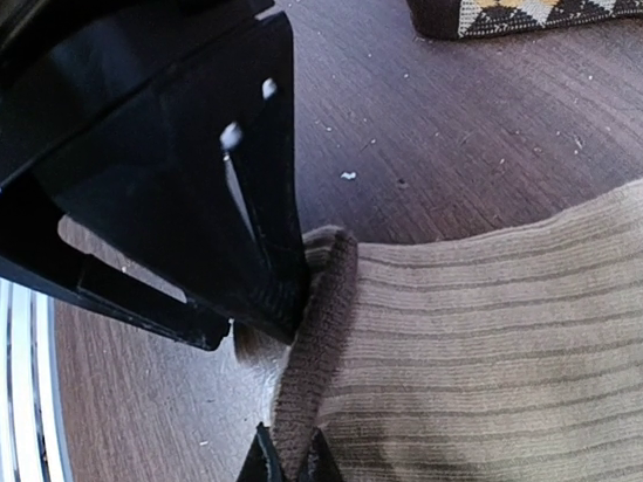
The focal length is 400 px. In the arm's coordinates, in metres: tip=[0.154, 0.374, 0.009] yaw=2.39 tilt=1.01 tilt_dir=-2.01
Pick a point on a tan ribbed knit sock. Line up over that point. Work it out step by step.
Tan ribbed knit sock: pixel (483, 383)
Going straight down, the gripper lands at: (300, 443)
Error right in the picture ≈ 0.049 m
Error up in the picture ≈ 0.010 m
Picture right, in the arm's axes = (cos(yaw), sin(yaw)) = (cos(2.39), sin(2.39)) = (-0.731, 0.683)
Picture up, in the arm's axes = (-sin(yaw), cos(yaw)) = (-0.683, -0.731)
Move = error right · picture right + error up · picture up = 0.049 · (-0.731, 0.683) + 0.010 · (-0.683, -0.731) = (-0.043, 0.026) m
Target = tip + move = (0.154, 0.374) + (-0.043, 0.026) = (0.111, 0.400) m
Length of the move = √((-0.043)² + 0.026²) = 0.050 m
Lined up to begin with (within 0.02 m)? 0.050 ≥ 0.02, so no
